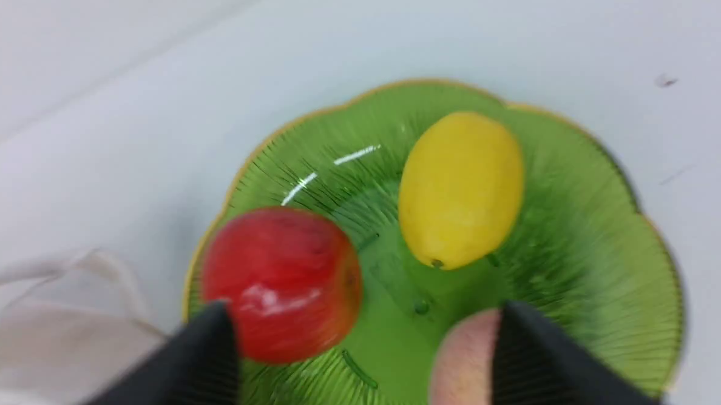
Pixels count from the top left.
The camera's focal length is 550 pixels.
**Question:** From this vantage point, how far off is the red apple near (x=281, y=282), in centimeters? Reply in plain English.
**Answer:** The distance between the lens and the red apple near (x=281, y=282) is 24.2 centimeters.

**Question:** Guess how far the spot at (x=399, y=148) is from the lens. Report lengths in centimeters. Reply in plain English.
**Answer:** From the lens, the spot at (x=399, y=148) is about 34.2 centimeters away.

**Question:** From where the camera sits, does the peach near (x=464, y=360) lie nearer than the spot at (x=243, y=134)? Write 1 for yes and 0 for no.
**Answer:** 1

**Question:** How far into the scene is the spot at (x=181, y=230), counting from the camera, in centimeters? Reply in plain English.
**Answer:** The camera sees the spot at (x=181, y=230) at a depth of 36.5 centimeters.

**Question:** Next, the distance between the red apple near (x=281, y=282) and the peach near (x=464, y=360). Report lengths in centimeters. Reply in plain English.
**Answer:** The segment joining the red apple near (x=281, y=282) and the peach near (x=464, y=360) has a length of 8.8 centimeters.

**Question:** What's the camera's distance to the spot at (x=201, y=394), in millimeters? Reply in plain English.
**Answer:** The range from the camera to the spot at (x=201, y=394) is 93 millimeters.

